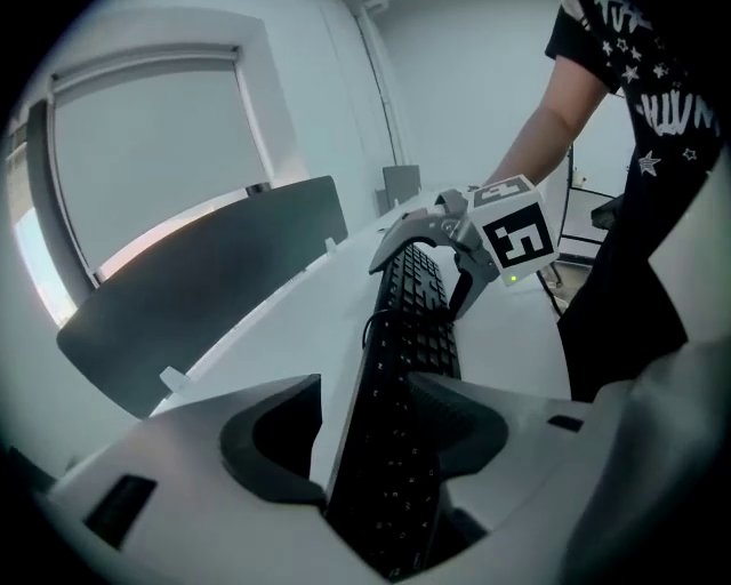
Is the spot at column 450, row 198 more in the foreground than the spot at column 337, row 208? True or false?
True.
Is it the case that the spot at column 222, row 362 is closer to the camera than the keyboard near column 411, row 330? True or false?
False.
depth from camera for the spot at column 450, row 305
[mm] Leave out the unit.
245
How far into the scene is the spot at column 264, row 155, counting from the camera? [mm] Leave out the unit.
517
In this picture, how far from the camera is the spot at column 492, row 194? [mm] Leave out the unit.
122
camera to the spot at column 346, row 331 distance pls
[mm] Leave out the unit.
276
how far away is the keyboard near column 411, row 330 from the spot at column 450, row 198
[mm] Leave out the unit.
154
